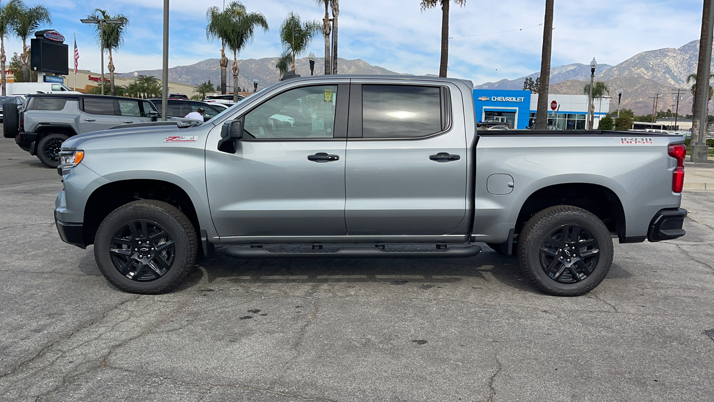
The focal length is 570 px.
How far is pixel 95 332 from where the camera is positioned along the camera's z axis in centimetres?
420

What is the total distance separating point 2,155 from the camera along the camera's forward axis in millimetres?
18719

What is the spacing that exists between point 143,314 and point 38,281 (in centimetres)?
154

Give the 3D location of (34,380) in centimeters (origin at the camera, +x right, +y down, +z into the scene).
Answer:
(-192, 107, 342)

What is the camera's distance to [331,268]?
605cm

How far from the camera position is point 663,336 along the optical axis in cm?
425

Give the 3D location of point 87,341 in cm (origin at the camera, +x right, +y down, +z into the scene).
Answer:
(-190, 98, 404)

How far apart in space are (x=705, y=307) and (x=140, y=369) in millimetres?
4547

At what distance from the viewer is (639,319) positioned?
182 inches

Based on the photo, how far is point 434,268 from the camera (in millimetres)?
6117

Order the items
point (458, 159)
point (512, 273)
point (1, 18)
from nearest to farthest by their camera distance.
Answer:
1. point (458, 159)
2. point (512, 273)
3. point (1, 18)

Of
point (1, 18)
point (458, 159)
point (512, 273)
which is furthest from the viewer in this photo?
point (1, 18)

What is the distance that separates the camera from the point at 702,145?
20.8 metres

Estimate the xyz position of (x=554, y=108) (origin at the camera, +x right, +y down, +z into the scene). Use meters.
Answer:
(12.62, -5.93, 36.78)

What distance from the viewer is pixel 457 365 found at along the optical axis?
3707 millimetres

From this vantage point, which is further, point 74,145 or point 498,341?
point 74,145

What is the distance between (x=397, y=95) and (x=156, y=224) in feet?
7.84

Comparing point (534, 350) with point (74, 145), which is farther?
point (74, 145)

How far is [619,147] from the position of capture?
5.01 meters

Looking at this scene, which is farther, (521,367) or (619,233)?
(619,233)

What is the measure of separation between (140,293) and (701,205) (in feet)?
34.1

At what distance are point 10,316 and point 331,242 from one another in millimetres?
2607

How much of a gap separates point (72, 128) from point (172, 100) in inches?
162
